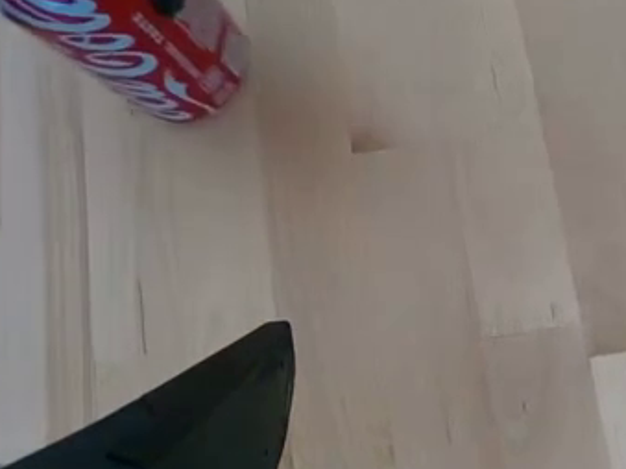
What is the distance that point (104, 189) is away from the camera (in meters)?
0.33

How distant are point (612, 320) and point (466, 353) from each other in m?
0.07

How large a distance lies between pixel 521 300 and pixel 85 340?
215mm

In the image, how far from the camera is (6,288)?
0.34 m

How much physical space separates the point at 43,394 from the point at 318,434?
14.0 cm

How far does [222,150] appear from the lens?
321 millimetres

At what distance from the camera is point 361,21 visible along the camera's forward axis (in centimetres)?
31.7

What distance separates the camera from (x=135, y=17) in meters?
0.24

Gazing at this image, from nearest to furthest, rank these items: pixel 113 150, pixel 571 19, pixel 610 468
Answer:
1. pixel 610 468
2. pixel 571 19
3. pixel 113 150

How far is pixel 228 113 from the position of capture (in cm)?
32.5

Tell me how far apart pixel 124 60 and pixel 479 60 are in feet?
0.54

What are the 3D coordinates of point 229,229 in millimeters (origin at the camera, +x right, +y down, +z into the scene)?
(-40, -2, 311)

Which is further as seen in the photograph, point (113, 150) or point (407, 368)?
point (113, 150)

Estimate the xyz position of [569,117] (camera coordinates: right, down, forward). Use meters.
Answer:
(0.125, -0.058, 0.280)

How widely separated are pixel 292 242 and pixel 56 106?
154mm

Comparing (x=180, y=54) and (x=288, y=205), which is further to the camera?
(x=288, y=205)

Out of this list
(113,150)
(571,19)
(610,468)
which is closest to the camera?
(610,468)

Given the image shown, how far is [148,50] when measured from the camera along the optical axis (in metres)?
0.26

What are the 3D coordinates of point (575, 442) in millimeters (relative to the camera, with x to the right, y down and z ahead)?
(116, 92, 250)

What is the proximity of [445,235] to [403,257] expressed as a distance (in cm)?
2.3

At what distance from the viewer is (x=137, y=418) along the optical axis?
73 millimetres

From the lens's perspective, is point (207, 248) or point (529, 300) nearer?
point (529, 300)

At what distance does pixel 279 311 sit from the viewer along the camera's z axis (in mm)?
296
